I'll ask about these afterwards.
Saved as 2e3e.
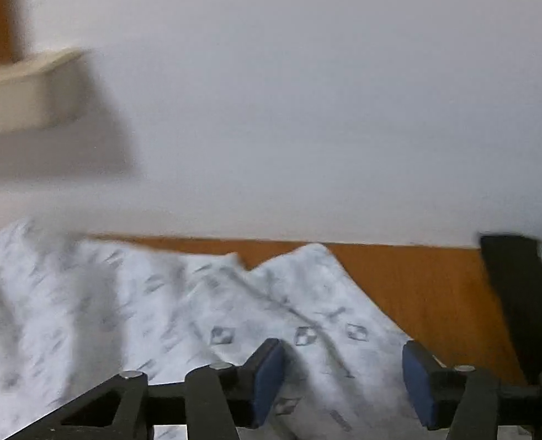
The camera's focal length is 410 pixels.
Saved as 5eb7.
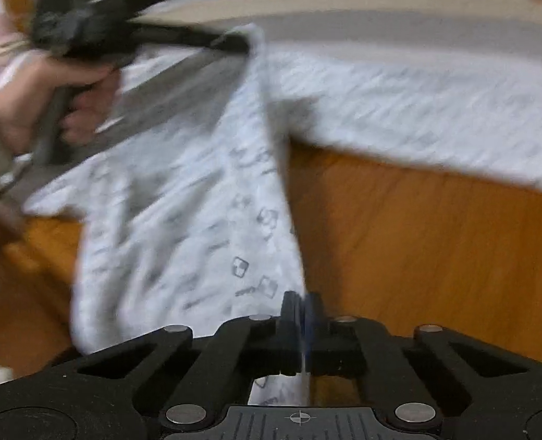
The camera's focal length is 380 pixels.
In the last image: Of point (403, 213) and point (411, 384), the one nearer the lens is point (411, 384).
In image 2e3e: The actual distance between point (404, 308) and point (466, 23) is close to 13.2 centimetres.
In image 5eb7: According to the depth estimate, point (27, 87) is 27.4 centimetres from the camera.
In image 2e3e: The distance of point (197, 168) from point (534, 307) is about 17.3 centimetres.
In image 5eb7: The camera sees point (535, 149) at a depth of 25.5 centimetres.
